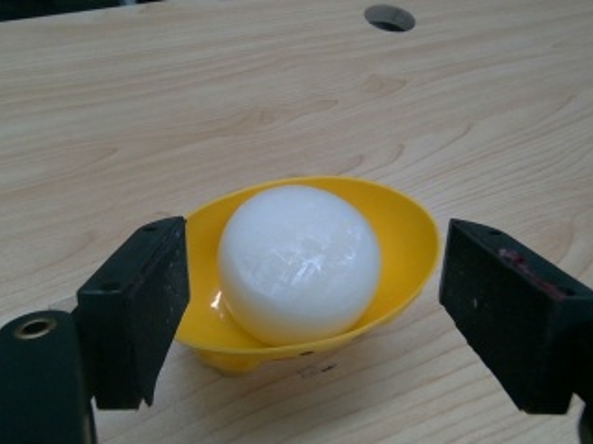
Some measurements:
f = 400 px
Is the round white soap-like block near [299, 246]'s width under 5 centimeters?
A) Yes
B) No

B)

